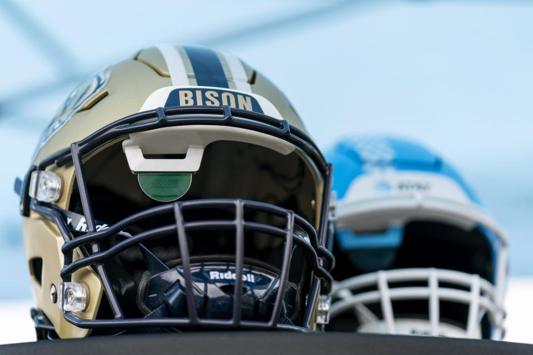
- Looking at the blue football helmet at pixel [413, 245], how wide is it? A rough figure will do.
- 0.26 m.
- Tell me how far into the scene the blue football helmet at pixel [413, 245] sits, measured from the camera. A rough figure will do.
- 1.03 m.
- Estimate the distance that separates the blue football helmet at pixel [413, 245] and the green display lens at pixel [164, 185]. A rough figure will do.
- 0.46 m.
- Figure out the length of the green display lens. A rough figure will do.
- 0.04 m.
